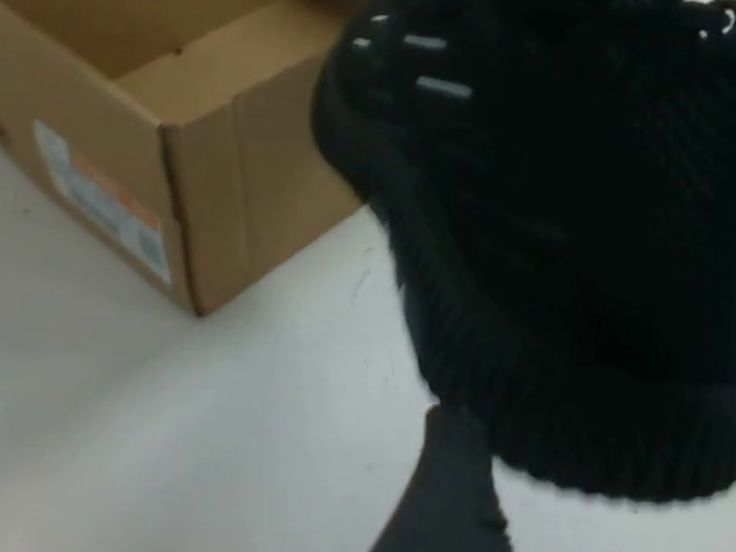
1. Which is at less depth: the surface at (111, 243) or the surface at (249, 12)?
The surface at (111, 243)
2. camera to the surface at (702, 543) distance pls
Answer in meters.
About 0.406 m
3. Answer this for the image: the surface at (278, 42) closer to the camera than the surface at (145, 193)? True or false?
False
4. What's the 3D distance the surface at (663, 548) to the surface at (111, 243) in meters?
About 0.325 m
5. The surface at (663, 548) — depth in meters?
About 0.404 m
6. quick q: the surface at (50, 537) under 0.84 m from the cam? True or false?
True
